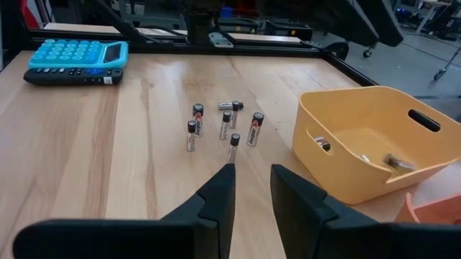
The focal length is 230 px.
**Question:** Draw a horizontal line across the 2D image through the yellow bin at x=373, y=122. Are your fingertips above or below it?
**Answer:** below

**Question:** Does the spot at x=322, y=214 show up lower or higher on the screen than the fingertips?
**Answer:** lower

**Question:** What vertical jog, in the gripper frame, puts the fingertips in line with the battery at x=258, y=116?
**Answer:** down 3.4 cm

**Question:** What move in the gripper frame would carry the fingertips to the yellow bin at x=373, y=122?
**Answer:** right 22.5 cm, then down 6.8 cm, then forward 27.1 cm

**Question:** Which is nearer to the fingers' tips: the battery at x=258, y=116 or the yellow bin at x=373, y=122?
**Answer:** battery

